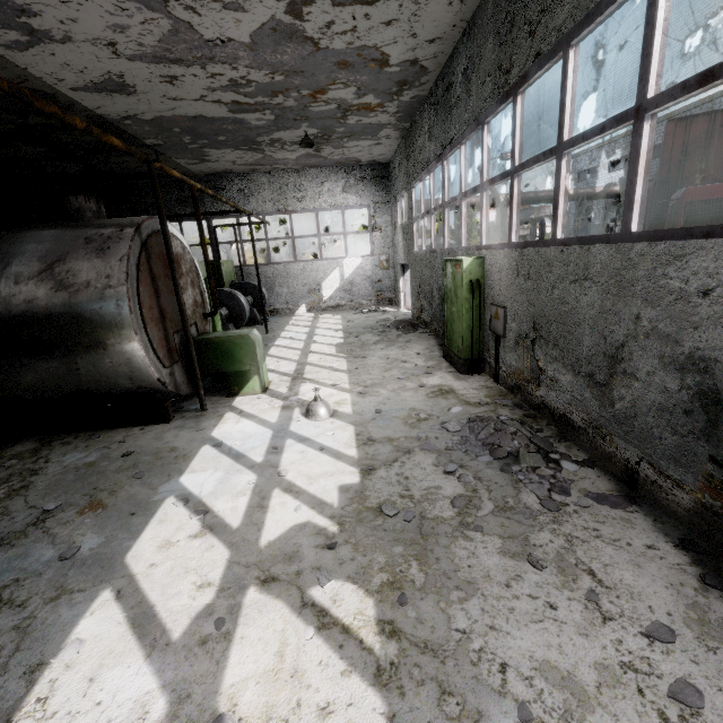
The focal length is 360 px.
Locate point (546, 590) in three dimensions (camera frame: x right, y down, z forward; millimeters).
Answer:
(1488, 1843, 2912)

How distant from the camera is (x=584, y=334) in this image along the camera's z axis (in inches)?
180

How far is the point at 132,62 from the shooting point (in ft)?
24.7

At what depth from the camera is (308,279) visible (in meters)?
18.8

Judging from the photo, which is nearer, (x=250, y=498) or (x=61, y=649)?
(x=61, y=649)

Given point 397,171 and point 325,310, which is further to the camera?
point 325,310

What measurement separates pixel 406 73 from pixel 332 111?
2777 mm

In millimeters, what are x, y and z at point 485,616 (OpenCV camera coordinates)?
(940, 1937, 2748)

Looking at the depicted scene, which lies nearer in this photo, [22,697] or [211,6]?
[22,697]

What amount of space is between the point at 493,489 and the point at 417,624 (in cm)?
187

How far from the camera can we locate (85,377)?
623 centimetres

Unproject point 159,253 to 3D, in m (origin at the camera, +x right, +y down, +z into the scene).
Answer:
(-3.83, -2.05, 6.86)

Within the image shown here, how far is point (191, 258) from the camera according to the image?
8359 millimetres

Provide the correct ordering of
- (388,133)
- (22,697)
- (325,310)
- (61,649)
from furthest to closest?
1. (325,310)
2. (388,133)
3. (61,649)
4. (22,697)

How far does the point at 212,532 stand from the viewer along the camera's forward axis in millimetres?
3846

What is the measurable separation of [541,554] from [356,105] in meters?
11.9

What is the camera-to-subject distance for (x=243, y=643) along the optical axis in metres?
2.70

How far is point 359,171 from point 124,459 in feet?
54.3

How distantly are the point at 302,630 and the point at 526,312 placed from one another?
530 cm

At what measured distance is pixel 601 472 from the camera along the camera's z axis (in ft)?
14.1

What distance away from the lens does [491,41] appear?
20.4ft

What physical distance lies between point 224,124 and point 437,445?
11755 mm

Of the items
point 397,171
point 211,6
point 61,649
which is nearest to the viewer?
point 61,649
